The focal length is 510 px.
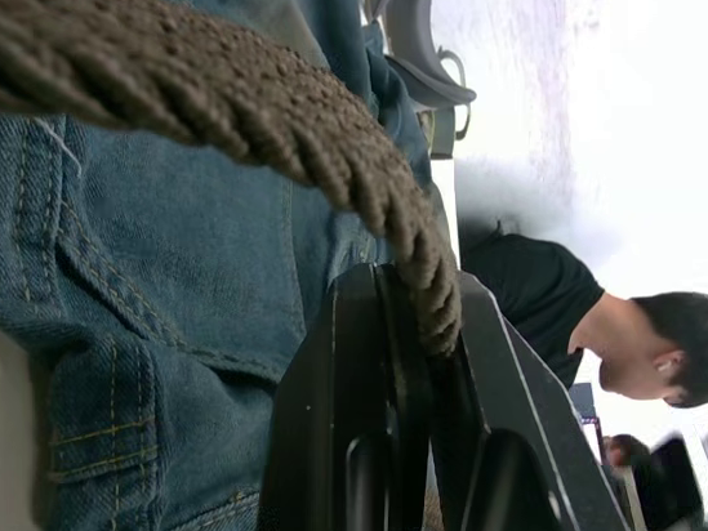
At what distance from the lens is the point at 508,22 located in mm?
658

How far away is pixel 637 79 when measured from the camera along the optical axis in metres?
0.740

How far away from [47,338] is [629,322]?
993 millimetres

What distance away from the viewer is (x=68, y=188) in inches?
5.40

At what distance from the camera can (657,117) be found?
80.4 centimetres

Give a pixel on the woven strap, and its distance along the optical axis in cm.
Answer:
(338, 152), 5.9 cm

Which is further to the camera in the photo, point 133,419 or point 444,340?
point 133,419

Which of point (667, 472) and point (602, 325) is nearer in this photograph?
point (667, 472)

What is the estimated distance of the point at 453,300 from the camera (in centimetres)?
6.3

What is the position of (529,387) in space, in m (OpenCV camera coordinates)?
(0.022, 0.015, 0.062)

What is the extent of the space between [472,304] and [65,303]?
0.370 feet

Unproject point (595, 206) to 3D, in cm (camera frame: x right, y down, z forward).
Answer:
(48.0, -11.7, 100.4)

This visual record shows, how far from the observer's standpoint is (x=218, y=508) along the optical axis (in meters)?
0.162

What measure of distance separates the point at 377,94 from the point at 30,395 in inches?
12.01

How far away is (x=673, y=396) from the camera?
0.933m

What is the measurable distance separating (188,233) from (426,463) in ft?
0.458

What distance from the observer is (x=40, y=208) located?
0.431 feet

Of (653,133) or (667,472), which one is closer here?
(667,472)
